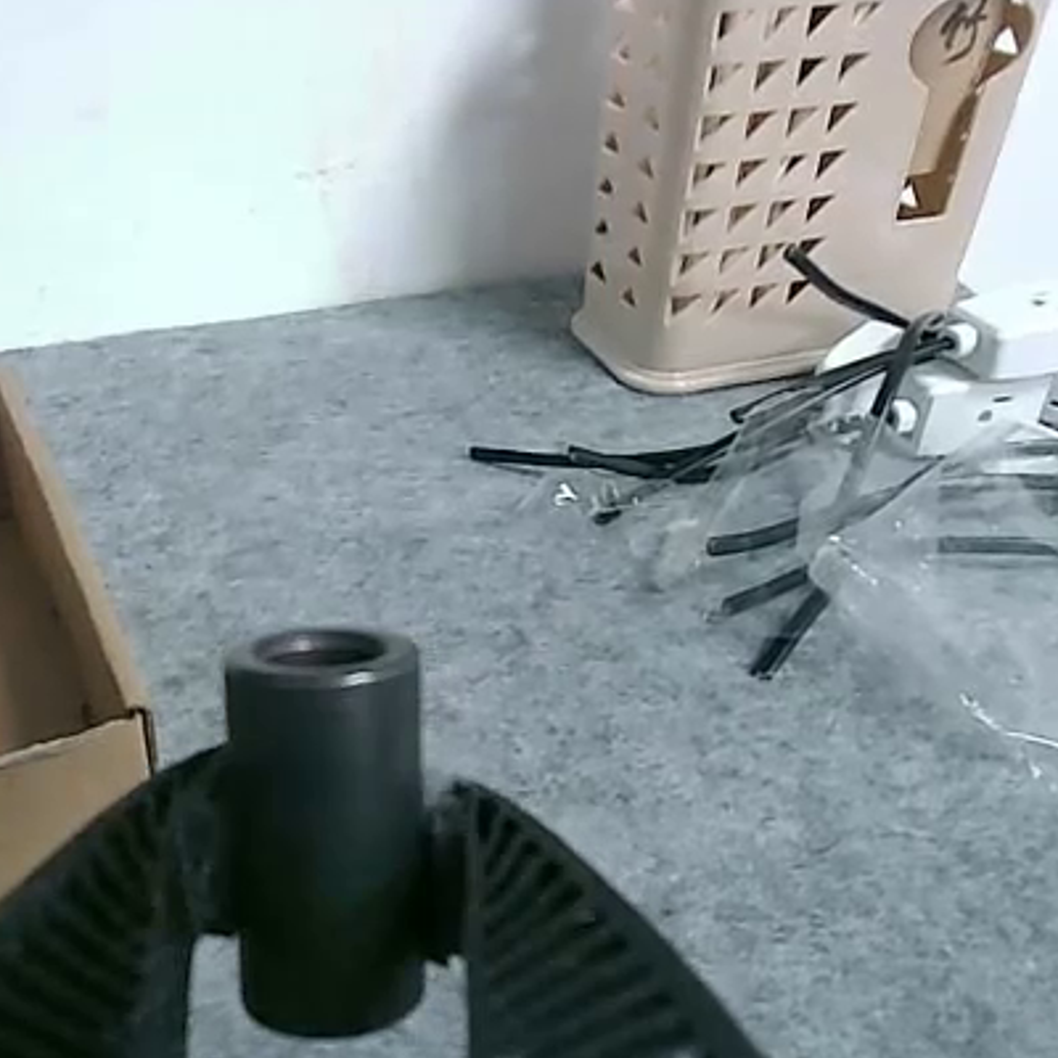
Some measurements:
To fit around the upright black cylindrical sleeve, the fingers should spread 0.8 inches.
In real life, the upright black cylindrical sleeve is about 1.6 inches long.
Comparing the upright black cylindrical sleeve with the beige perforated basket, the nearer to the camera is the upright black cylindrical sleeve.
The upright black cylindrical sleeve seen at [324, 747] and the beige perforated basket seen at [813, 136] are 14.6 inches apart.
